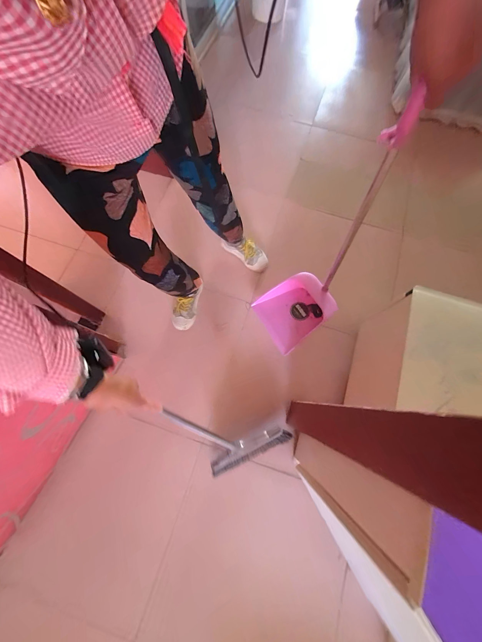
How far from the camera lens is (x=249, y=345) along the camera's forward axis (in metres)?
1.05

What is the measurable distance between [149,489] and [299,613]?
2.620ft

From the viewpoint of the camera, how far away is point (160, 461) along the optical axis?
131.2 centimetres

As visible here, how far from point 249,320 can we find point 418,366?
2.049 feet

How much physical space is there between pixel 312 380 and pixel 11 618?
1.35 m

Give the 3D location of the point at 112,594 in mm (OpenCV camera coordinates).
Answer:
(-520, 1109, 1002)

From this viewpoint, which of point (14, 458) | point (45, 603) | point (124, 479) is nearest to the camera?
point (14, 458)

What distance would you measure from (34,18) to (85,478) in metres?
1.50

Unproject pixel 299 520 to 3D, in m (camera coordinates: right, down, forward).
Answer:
(0.199, 0.676, 0.841)

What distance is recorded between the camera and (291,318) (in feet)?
3.33

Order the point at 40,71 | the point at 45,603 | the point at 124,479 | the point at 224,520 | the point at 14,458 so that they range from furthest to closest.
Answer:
the point at 124,479 > the point at 45,603 > the point at 224,520 > the point at 14,458 > the point at 40,71

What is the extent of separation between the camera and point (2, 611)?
0.85 meters

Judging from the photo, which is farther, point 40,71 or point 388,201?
point 388,201

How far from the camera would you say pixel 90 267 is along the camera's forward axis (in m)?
1.16

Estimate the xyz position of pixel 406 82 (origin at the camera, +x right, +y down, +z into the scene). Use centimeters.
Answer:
(92.9, -133.9, 138.8)

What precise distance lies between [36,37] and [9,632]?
1.57 meters

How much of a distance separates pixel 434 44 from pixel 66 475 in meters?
1.66

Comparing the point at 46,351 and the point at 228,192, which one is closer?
the point at 46,351

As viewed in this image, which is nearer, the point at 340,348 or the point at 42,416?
the point at 42,416

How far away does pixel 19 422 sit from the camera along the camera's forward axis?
673 mm

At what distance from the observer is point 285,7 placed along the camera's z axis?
160.3 centimetres

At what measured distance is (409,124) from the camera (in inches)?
14.25

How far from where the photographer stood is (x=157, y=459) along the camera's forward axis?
131.6 centimetres
